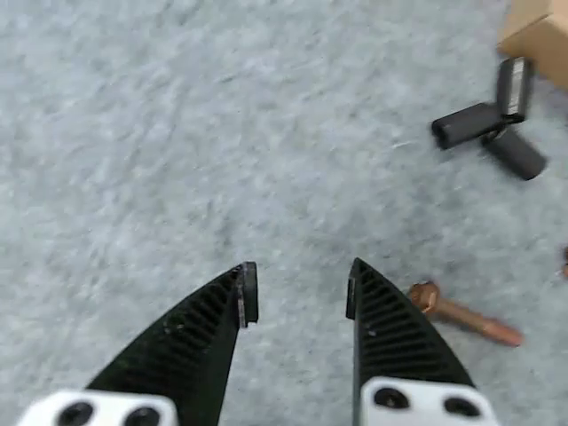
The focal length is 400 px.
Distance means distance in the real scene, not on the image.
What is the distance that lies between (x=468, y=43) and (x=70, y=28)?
0.743 feet

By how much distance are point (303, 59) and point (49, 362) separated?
212 millimetres

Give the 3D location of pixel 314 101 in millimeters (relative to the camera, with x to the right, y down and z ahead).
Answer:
(24, -61, 231)

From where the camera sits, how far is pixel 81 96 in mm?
214

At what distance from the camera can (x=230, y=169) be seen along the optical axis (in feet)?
0.731

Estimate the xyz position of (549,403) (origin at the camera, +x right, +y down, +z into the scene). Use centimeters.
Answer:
(16.6, 11.7, 23.9)

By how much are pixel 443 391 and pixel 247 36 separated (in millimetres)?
205

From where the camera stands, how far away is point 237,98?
225 mm

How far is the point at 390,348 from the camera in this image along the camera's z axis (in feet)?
0.297

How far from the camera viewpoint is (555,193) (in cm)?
24.8

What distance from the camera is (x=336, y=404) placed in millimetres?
225

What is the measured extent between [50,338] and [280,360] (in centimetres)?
12.1

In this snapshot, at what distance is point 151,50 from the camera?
0.720 ft

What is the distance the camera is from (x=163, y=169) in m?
0.218

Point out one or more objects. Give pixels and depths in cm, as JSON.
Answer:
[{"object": "grey mat", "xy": [133, 106], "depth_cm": 21.7}]
